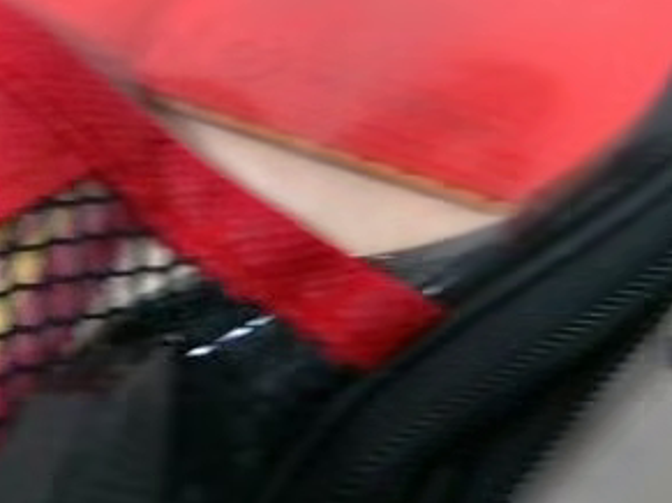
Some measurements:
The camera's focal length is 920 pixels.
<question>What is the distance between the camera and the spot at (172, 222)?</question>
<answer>10.6 centimeters or so.</answer>
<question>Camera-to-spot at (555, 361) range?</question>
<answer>Approximately 10.4 centimeters.</answer>
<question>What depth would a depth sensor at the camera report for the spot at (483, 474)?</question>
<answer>Around 10.4 centimeters.</answer>
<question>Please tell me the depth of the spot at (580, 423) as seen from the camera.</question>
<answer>Somewhere near 10.6 centimeters.</answer>
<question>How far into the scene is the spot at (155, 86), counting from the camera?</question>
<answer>Around 11.9 centimeters.</answer>
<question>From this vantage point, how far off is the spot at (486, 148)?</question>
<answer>Roughly 11.3 centimeters.</answer>
